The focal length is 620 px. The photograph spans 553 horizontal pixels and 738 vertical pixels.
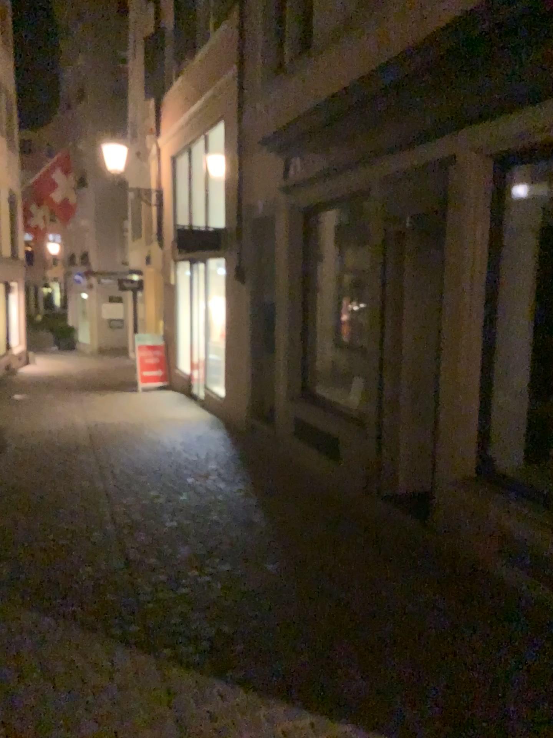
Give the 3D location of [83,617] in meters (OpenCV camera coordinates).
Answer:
(-1.00, 1.33, 3.23)

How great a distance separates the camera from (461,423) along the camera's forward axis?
13.1ft

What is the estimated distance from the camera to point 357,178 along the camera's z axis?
193 inches

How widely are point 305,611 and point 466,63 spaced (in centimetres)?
324

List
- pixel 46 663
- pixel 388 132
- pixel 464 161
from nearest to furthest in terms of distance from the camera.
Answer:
1. pixel 46 663
2. pixel 464 161
3. pixel 388 132

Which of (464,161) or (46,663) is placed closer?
(46,663)

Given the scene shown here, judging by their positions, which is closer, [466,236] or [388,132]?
[466,236]

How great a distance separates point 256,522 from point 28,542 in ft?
5.19

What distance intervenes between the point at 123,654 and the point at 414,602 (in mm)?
1515

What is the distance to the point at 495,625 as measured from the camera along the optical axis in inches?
120

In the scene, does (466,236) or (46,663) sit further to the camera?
(466,236)

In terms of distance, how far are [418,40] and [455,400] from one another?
7.41 feet

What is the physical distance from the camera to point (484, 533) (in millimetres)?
3721

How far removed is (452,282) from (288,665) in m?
2.45

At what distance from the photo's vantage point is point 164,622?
3.17 m

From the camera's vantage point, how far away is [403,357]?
4992mm

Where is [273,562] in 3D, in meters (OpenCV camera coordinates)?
(-0.01, 1.25, 3.87)

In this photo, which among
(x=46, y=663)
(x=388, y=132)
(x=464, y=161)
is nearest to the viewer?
(x=46, y=663)

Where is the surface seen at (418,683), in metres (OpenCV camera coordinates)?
(0.59, 1.34, 2.59)

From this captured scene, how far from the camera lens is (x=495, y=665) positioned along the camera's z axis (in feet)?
8.82

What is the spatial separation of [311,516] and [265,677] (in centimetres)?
208

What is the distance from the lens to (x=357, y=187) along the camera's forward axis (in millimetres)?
4930

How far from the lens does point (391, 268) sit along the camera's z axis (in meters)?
4.88
